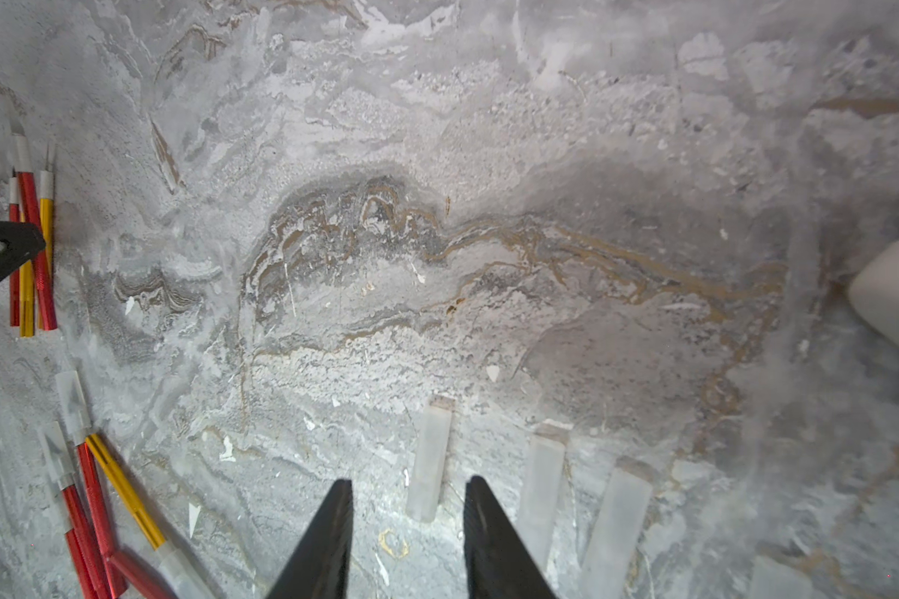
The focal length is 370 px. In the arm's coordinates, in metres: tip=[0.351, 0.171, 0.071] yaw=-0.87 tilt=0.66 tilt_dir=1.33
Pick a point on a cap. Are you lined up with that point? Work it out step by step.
Cap: pixel (67, 381)
Where the gripper would land if lowered straight down: (475, 431)
Error right in the picture ≈ -0.294 m
Error up in the picture ≈ -0.003 m
Picture right, in the arm's axes = (cos(yaw), sin(yaw)) = (cos(-0.87), sin(-0.87)) = (0.645, -0.764)
Picture up, in the arm's axes = (-sin(yaw), cos(yaw)) = (0.764, 0.645)
Move = error right × picture right + error up × picture up = -0.294 × (0.645, -0.764) + (-0.003) × (0.764, 0.645) = (-0.192, 0.223) m
Target = tip + move = (0.351, 0.171) + (-0.192, 0.223) = (0.159, 0.394) m
Length of the move = √((-0.192)² + 0.223²) = 0.294 m
Lined up (within 0.02 m)? 0.294 ≥ 0.02, so no
